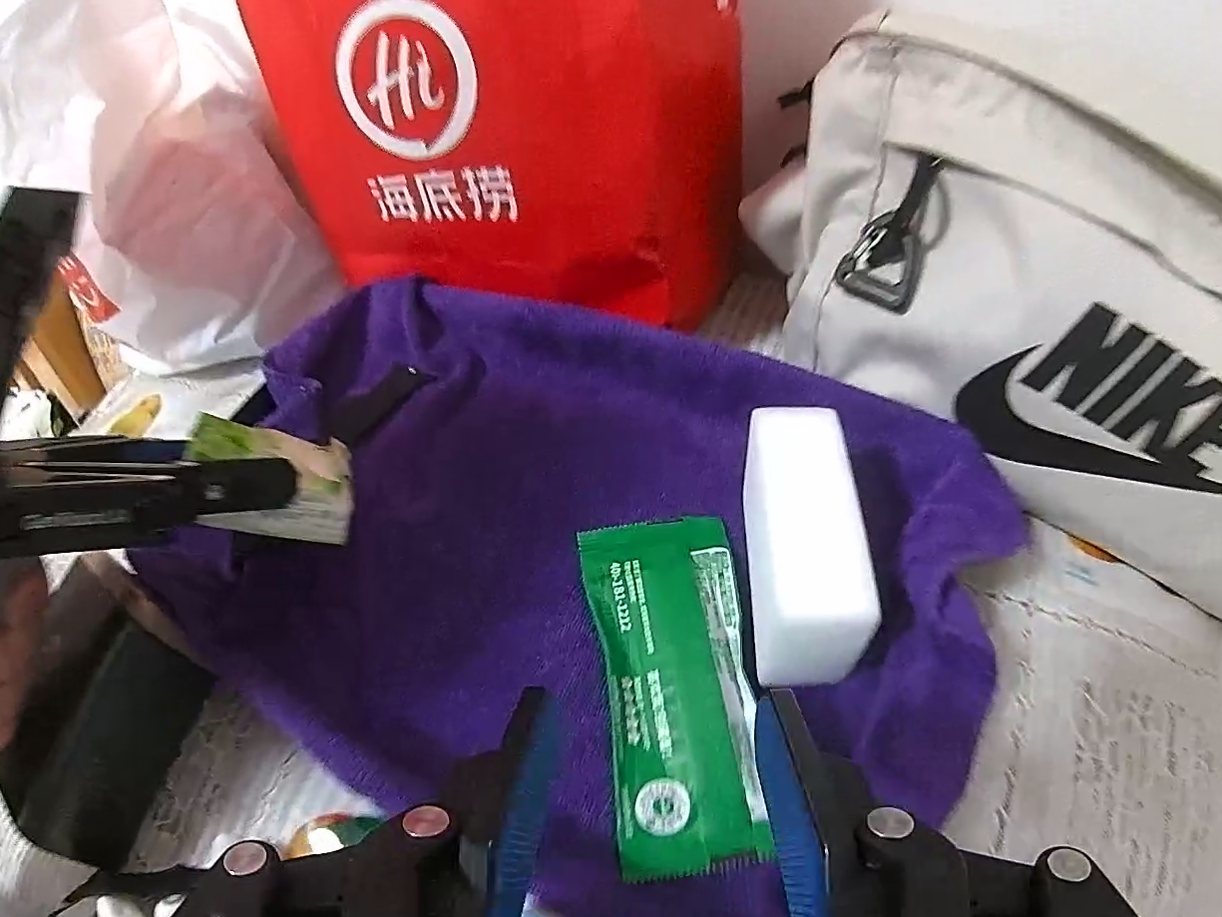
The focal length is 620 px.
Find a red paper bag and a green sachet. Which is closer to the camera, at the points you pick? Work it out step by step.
Red paper bag: pixel (503, 66), depth ≈ 18.2 cm
Green sachet: pixel (657, 584), depth ≈ 21.9 cm
Depths: 18.2 < 21.9
Closer: red paper bag
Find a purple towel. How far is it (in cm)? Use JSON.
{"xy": [392, 652], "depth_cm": 21.6}
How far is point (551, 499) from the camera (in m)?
0.250
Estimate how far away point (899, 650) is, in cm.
17.8
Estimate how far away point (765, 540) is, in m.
0.183
